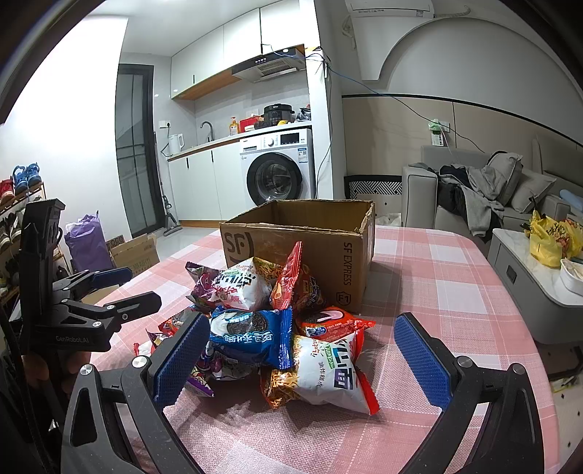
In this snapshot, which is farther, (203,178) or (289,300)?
(203,178)

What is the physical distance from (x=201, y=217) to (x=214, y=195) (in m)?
0.48

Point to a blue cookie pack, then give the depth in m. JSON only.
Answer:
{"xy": [251, 337], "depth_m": 0.177}

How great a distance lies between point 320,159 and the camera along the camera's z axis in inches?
80.85

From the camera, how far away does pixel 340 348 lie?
0.18 metres

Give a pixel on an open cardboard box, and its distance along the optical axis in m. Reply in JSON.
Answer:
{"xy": [304, 237], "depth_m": 0.308}

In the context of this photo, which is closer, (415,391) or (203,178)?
(415,391)

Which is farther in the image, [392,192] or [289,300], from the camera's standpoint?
[392,192]

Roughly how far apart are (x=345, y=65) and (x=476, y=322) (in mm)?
3363

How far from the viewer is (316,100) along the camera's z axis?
1751 millimetres

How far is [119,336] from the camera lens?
0.846ft

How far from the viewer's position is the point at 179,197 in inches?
122.22

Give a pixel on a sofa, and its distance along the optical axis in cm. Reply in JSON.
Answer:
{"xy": [419, 197], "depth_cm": 163.8}

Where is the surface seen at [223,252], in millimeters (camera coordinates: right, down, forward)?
(-208, 1, 565)

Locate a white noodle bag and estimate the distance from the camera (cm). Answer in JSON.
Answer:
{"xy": [320, 372], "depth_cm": 16.1}

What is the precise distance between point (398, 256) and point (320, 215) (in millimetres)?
198

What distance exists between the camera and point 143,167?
8.627ft

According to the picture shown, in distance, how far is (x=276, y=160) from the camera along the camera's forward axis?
2.09 meters

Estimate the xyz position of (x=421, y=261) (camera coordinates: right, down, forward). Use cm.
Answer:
(26.1, 2.2, 44.2)

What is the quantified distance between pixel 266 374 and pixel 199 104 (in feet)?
13.98

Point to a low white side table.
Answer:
[531, 277]

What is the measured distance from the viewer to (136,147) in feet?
7.87
